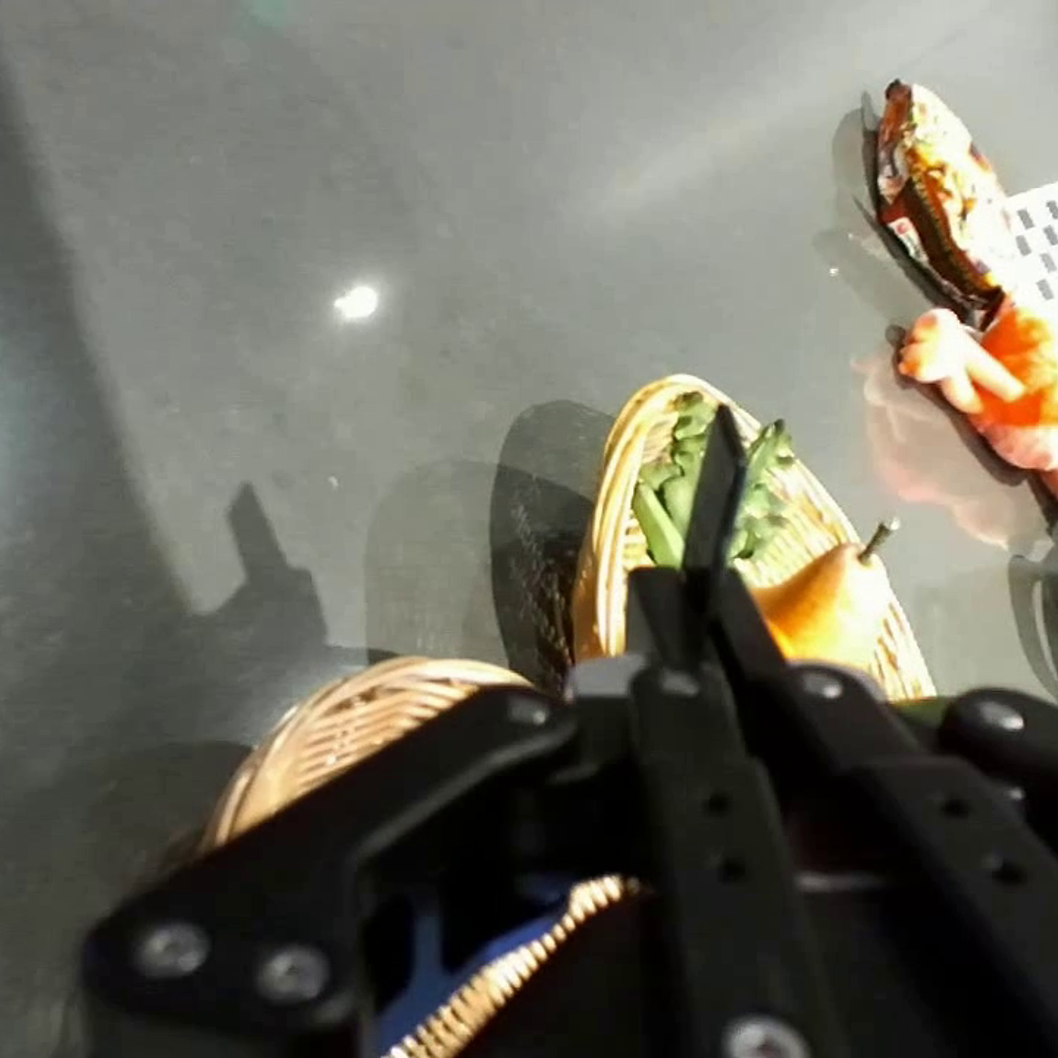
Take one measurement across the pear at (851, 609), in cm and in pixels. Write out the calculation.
Actual size: about 3.5 cm
Endpoints: (823, 555), (874, 651)
Size in the image = sqrt((874 - 823)^2 + (651 - 555)^2) = 109 px
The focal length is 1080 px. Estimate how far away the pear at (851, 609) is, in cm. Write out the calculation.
Distance = focal length * actual size / size in the image = 1080 * 3.5 / 109 = 34.7 cm
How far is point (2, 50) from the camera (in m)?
0.32
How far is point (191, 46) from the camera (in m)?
0.37
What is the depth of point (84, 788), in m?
0.26
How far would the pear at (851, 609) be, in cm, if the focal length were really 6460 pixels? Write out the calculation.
Distance = focal length * actual size / size in the image = 6460 * 3.5 / 109 = 207.4 cm
